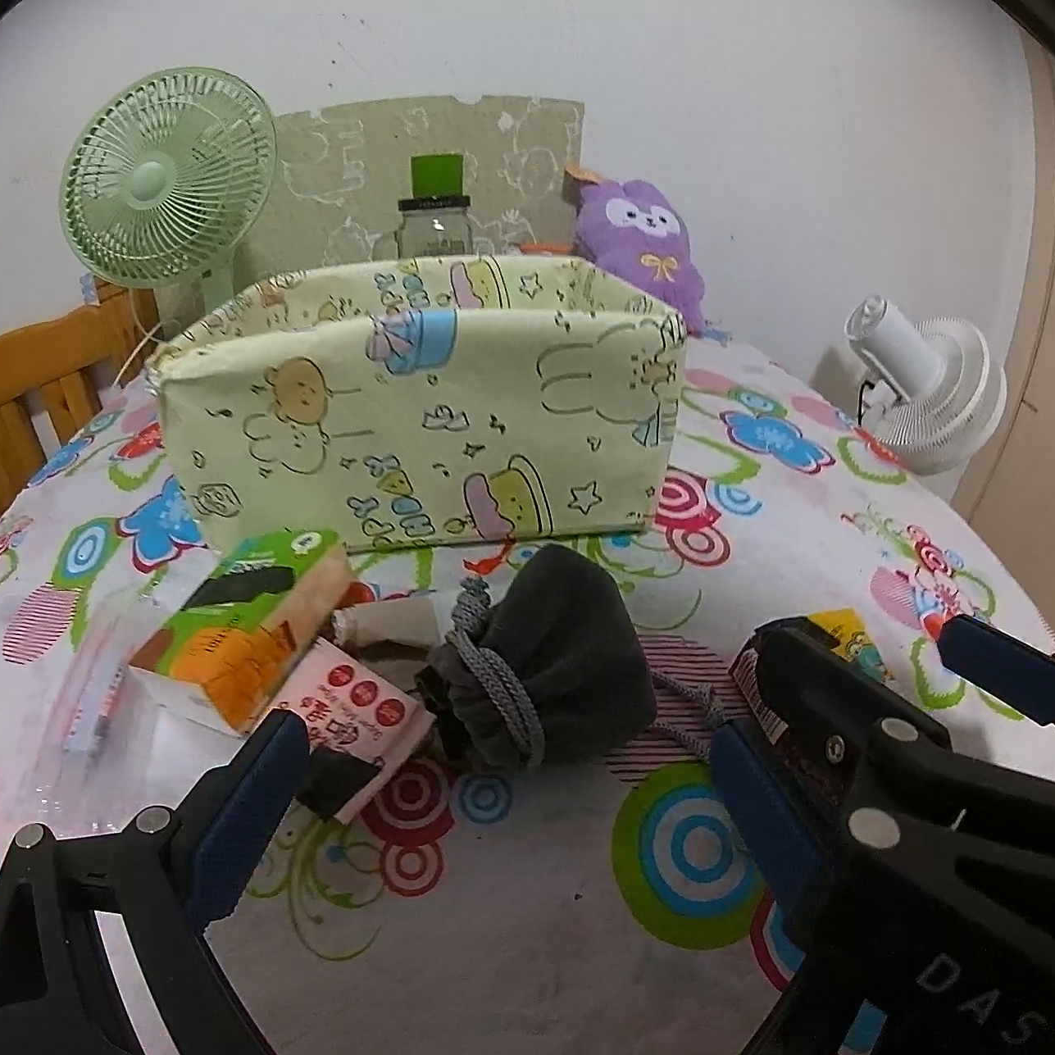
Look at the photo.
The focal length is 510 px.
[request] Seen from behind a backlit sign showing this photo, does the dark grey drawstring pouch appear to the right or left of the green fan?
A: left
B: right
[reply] A: left
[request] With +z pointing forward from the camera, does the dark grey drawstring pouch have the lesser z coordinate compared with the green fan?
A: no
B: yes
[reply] B: yes
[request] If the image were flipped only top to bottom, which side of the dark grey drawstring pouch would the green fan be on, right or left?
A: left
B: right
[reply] A: left
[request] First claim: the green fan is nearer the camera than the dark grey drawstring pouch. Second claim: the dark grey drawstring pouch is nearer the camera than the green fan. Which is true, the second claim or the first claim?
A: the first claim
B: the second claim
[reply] B: the second claim
